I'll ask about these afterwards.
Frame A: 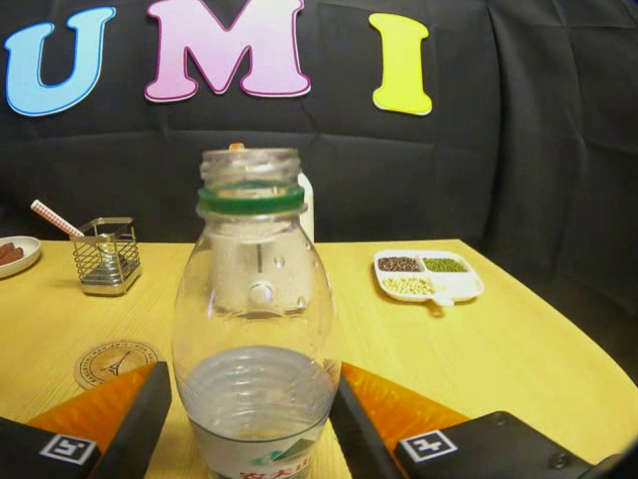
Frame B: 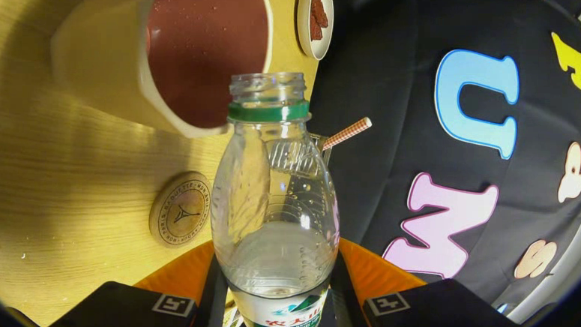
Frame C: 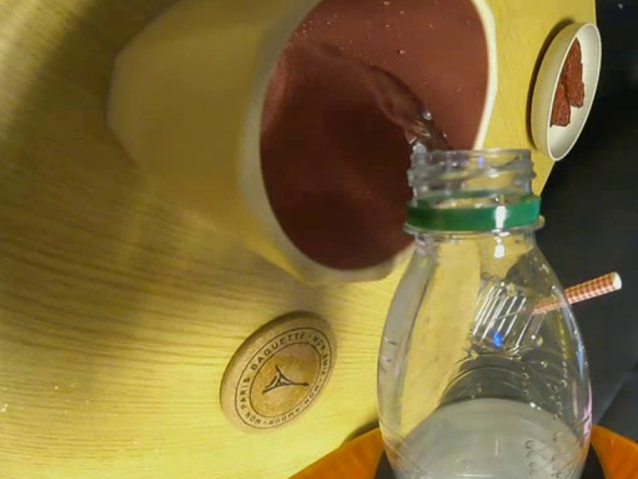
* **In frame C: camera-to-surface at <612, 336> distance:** 45.2 centimetres
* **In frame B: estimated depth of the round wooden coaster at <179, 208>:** 24.2 centimetres
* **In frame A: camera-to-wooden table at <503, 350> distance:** 29.3 centimetres
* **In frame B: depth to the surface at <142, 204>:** 19.8 centimetres
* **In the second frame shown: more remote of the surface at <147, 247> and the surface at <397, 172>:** The surface at <397, 172>
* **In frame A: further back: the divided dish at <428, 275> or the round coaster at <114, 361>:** The divided dish
